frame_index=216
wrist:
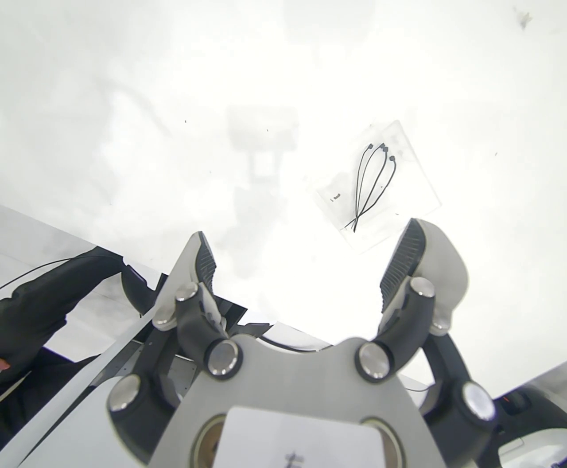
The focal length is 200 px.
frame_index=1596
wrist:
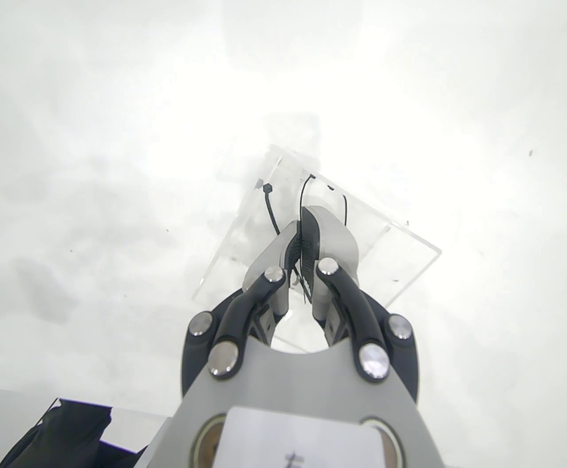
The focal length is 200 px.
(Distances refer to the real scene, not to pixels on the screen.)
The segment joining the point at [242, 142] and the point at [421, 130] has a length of 4.1 inches.
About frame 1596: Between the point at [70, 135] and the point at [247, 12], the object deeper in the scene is the point at [70, 135].
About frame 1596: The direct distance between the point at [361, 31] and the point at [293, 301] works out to 6.8 inches.
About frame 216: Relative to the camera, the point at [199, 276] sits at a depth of 3.7 inches.
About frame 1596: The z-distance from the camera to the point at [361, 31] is 3.9 inches.
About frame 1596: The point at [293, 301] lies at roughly 6.2 inches from the camera.
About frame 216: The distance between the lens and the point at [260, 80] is 7.0 inches.
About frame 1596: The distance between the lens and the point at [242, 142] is 4.6 inches.
